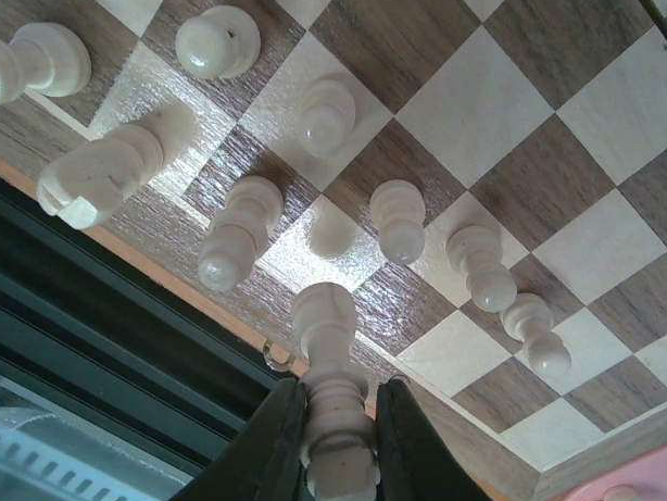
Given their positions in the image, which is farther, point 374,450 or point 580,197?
point 580,197

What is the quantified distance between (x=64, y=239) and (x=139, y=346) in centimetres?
5.9

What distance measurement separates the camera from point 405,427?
6.8cm

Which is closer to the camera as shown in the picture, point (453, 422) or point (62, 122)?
point (62, 122)

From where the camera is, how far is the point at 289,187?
12.5 cm

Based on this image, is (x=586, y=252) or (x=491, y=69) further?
(x=586, y=252)

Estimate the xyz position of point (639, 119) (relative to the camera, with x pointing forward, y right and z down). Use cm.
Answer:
(11.1, 8.2, -3.5)

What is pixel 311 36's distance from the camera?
0.347 feet

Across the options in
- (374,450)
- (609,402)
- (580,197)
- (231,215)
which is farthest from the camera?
(609,402)

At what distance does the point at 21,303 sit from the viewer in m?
0.18

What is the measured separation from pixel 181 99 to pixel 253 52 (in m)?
0.03

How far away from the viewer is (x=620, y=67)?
4.17 inches

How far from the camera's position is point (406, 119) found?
0.11 metres

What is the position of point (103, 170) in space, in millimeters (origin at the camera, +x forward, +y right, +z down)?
(97, -53, -18)

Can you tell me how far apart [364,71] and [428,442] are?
8.8 cm

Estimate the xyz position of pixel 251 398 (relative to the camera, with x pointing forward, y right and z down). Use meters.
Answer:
(0.215, -0.042, 0.075)

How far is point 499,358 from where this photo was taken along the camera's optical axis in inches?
6.03

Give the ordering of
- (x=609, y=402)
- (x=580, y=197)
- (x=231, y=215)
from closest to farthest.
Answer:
(x=231, y=215) → (x=580, y=197) → (x=609, y=402)

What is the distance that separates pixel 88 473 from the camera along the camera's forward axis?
0.770 ft

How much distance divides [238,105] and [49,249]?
13.4cm

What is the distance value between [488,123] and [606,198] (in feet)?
0.14

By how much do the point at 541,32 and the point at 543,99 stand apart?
1.6 centimetres

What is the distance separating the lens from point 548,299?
0.460ft
